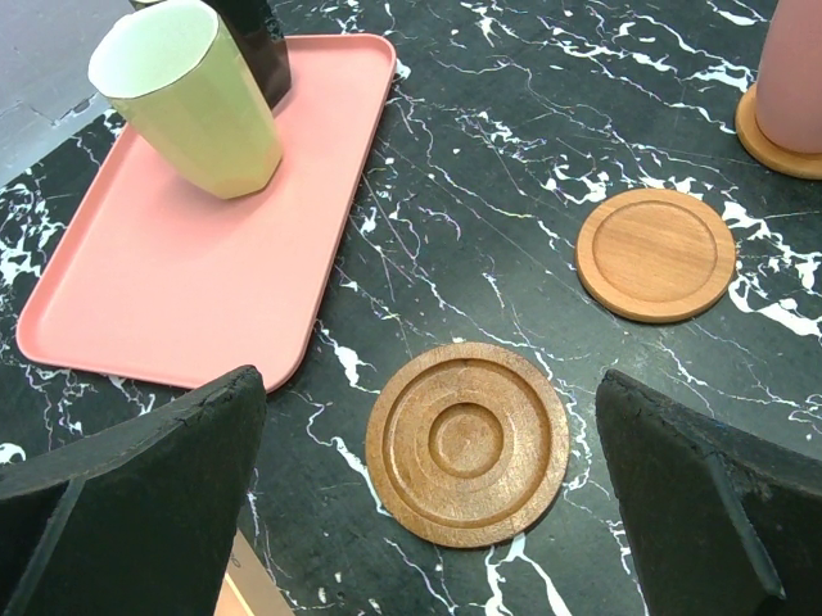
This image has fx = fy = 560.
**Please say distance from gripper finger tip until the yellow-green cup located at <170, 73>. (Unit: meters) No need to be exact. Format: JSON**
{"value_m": 0.27}

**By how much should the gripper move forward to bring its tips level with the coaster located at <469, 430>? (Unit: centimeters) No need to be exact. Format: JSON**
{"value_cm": 6}

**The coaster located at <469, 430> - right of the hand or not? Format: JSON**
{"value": true}

